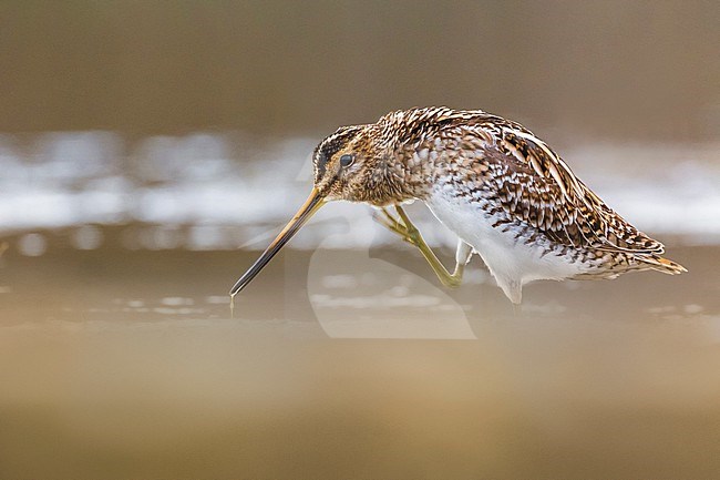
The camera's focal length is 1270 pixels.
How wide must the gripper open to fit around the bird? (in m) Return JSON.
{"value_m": 0.088}
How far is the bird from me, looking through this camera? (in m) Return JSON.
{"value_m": 0.624}
